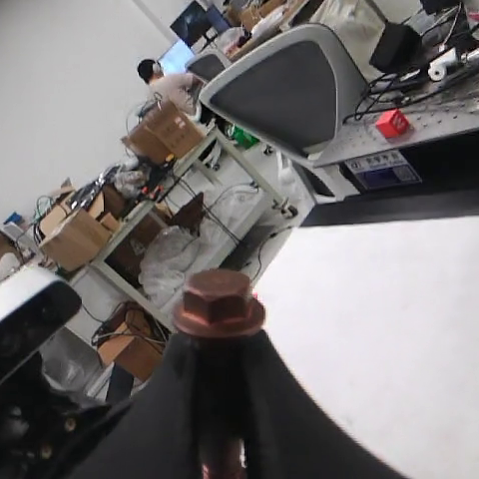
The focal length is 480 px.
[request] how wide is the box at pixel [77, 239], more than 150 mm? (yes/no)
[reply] yes
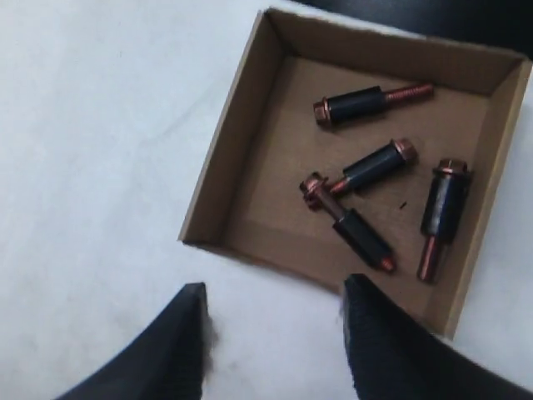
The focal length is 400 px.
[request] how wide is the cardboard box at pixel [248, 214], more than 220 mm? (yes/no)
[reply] no
